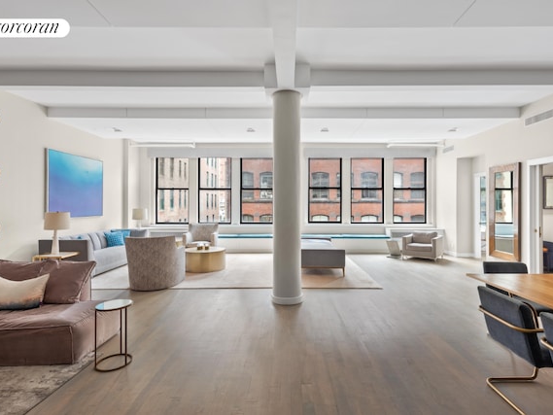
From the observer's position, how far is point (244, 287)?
5181 millimetres

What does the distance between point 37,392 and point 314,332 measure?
8.02 ft

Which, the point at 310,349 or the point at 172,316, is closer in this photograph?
the point at 310,349

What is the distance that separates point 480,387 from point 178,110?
19.8 feet

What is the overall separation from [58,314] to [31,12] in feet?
8.88

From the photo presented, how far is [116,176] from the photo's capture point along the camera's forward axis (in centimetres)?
841

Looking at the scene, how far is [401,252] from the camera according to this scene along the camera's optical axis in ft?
26.0

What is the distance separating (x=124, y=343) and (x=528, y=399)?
11.2 ft

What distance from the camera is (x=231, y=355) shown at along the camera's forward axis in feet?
9.41

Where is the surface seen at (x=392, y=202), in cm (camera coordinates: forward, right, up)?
(954, 357, 15)

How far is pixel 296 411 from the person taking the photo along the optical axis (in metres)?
2.08

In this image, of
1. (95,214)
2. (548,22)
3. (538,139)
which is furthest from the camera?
(95,214)

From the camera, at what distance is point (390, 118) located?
6008 millimetres

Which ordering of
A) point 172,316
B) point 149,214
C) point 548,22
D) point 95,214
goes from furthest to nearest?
point 149,214
point 95,214
point 172,316
point 548,22

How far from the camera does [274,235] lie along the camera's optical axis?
4469mm

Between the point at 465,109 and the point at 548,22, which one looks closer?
the point at 548,22

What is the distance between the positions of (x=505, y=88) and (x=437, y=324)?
3416 mm

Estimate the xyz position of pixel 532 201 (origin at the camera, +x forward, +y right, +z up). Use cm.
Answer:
(588, 485, 11)

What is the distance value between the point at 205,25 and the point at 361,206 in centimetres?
772

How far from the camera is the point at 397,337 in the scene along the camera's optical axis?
324 cm

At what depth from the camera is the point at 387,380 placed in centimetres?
246

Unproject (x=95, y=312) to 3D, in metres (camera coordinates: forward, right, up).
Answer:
(2.73, -1.60, -0.93)

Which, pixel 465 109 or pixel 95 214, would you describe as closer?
pixel 465 109
